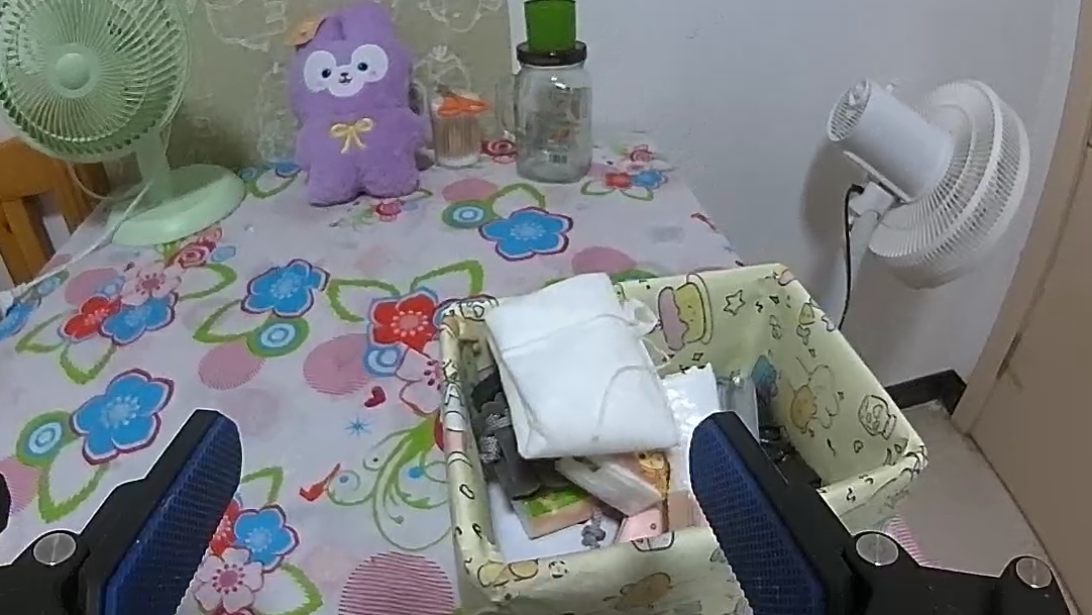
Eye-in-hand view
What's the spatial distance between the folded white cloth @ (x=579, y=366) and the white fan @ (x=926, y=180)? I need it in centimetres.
About 64.5cm apart.
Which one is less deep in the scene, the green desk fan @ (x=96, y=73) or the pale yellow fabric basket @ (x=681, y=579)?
Going with the pale yellow fabric basket.
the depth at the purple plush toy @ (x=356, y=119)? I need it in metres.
Its depth is about 0.620m.
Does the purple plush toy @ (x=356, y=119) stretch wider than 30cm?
no
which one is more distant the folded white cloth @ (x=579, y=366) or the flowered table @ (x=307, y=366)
The flowered table, it's more distant.
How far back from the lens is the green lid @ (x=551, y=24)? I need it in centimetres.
I'd say 57.2cm.
